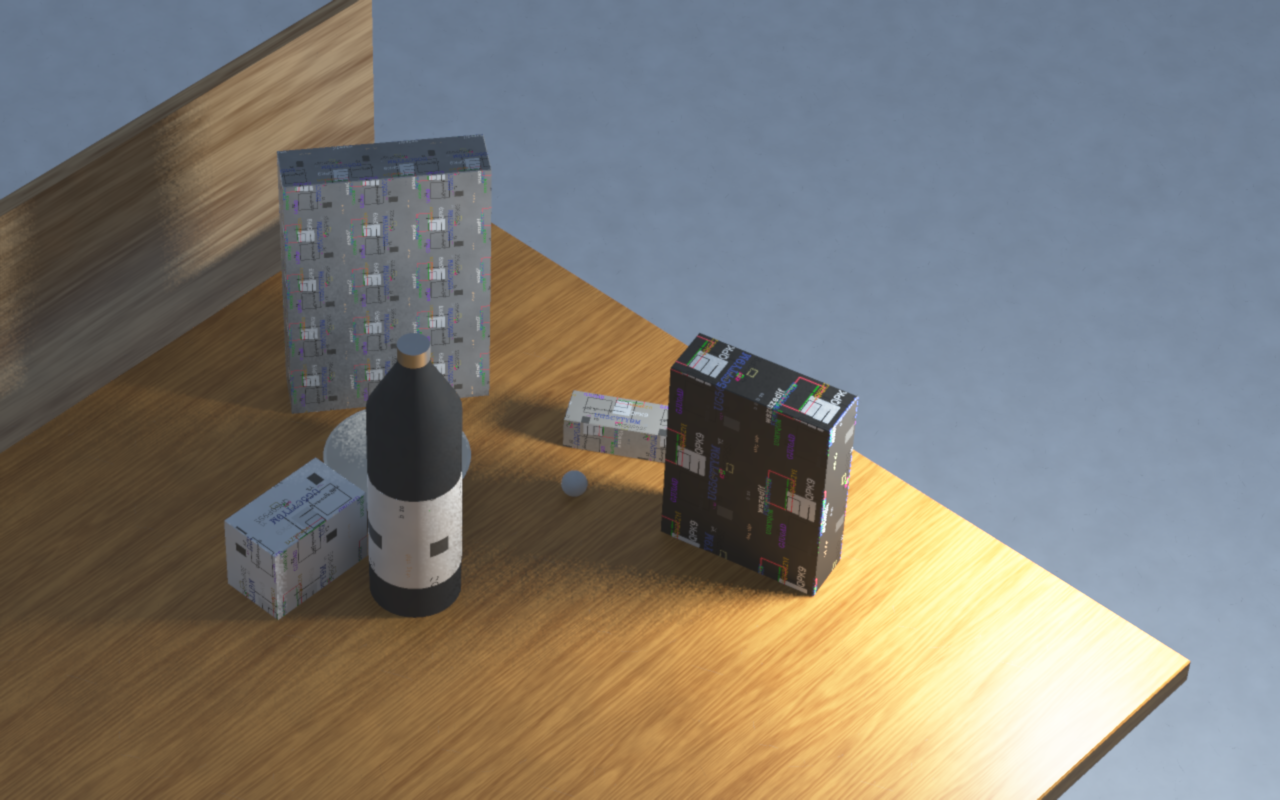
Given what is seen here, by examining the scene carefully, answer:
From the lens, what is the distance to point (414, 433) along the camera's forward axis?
10.488 ft

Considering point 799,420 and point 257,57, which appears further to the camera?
point 257,57

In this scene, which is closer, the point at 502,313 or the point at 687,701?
the point at 687,701

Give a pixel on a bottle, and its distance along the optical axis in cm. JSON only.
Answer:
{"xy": [414, 485], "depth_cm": 323.7}

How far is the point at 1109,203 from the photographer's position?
4915 mm

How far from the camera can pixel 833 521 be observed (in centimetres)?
336.3

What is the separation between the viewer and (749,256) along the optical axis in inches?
189.17

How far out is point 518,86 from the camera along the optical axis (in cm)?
505.6

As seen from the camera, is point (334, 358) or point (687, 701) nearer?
point (687, 701)

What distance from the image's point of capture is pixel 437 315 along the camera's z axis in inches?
137.70

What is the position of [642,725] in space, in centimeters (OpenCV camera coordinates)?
(0.2, 30.0, 327.0)

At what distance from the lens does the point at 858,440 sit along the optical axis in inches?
179.15

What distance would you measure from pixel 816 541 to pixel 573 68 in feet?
6.121

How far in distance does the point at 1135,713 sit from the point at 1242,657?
1.026 m

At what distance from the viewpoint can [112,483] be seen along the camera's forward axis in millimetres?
3474

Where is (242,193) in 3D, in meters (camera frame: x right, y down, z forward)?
(-0.419, -0.218, 3.739)

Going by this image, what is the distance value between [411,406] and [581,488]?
327 mm

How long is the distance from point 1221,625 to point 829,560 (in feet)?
3.553
